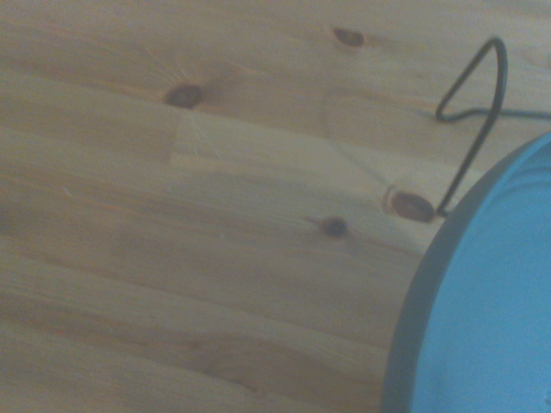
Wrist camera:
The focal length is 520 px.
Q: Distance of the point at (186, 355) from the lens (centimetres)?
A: 37
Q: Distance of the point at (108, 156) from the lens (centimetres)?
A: 41
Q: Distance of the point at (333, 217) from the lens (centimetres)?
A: 38
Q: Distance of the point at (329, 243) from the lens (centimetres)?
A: 38
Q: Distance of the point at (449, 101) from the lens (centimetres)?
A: 40
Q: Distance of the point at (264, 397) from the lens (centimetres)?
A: 36
